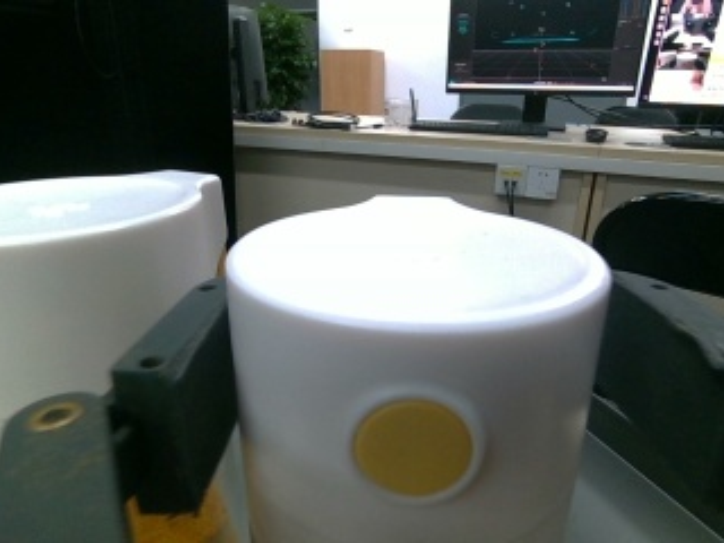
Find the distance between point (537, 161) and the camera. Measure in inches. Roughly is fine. about 53 in
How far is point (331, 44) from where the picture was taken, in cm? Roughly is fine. about 413 cm
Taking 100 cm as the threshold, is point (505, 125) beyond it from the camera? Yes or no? yes
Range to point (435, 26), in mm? about 3697 mm
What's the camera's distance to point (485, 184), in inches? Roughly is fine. about 56 in
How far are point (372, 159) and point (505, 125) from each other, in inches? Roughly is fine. about 18 in
